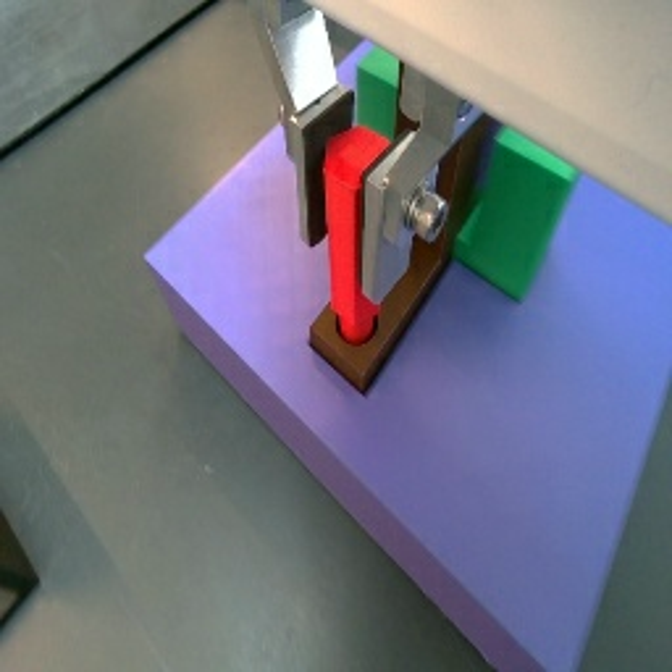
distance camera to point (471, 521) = 6 inches
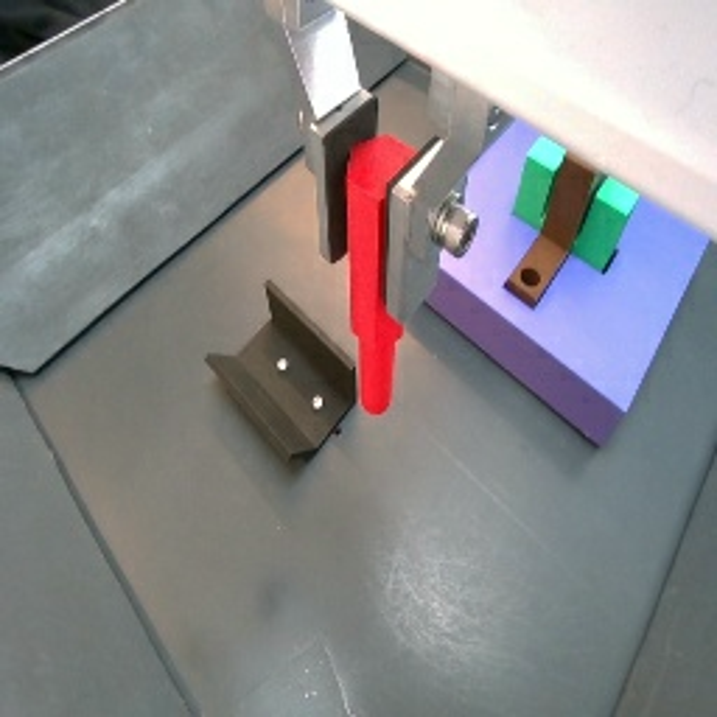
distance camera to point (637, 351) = 15 inches
